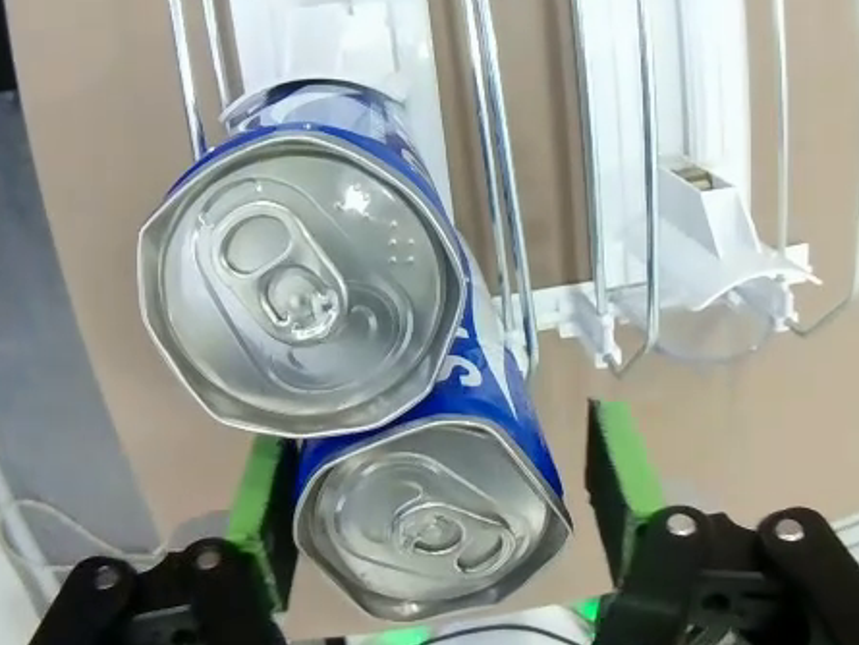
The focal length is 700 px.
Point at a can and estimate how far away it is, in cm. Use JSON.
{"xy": [302, 269], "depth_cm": 10.6}
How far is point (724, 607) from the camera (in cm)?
9.4
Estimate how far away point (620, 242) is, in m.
0.25
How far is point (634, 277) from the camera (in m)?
0.26
